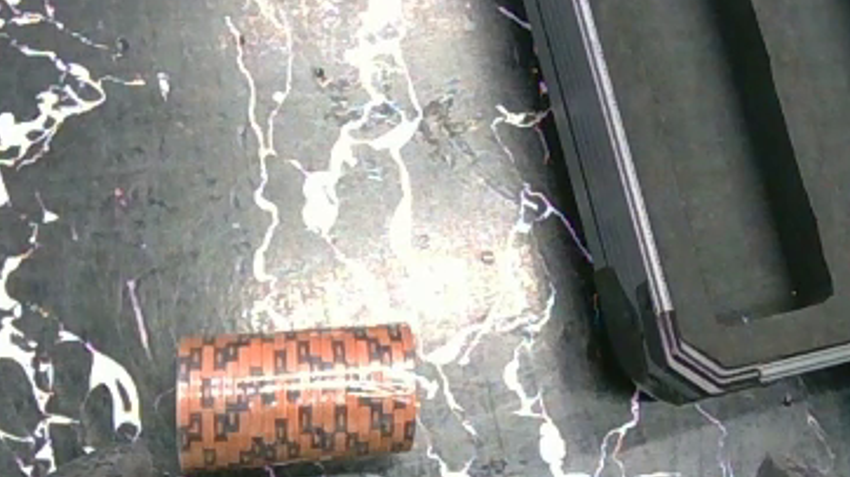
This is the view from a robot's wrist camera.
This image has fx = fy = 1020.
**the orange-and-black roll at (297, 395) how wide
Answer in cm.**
Just about 3.7 cm.

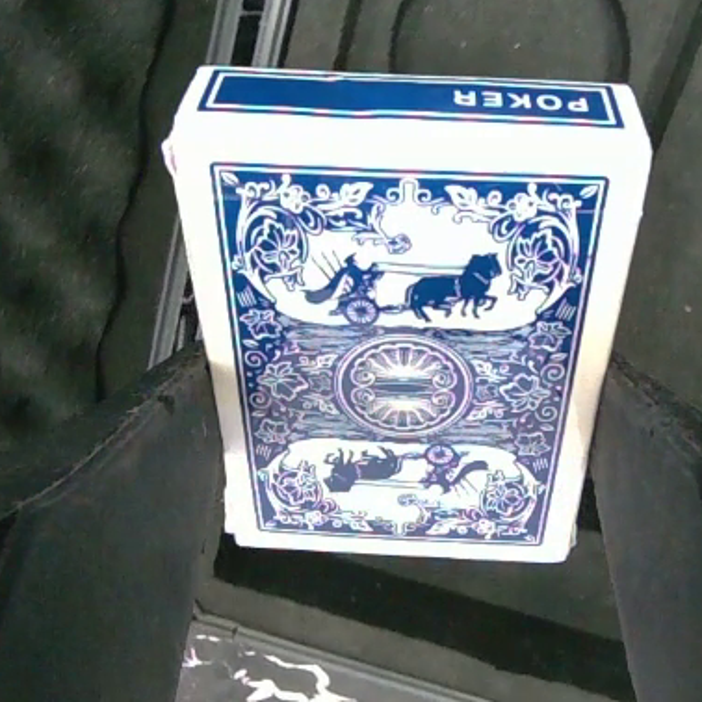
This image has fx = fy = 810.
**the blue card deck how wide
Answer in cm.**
Just about 6.3 cm.

